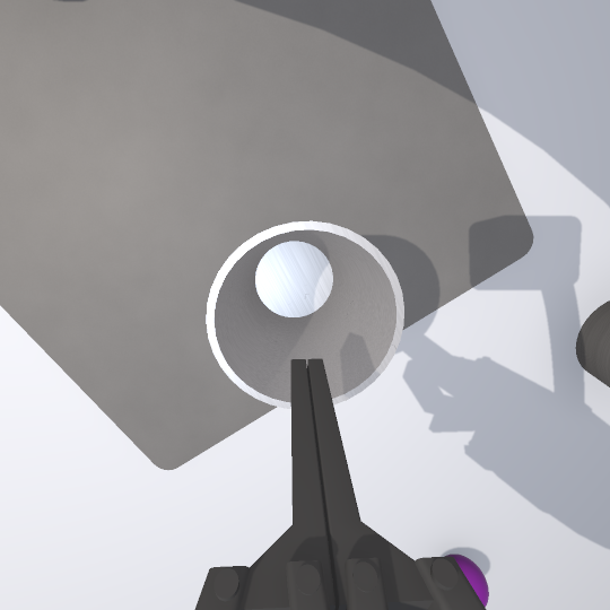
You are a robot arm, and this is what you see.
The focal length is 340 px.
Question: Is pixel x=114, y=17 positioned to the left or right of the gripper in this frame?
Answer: Left!

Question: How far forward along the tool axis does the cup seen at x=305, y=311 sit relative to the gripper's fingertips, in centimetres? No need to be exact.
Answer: Around 9 centimetres to go.

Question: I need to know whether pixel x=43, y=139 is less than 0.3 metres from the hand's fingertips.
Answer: Yep

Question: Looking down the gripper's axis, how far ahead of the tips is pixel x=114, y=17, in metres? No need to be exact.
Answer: 0.14 metres along the approach axis.

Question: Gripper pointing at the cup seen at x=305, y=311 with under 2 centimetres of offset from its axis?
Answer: Nope

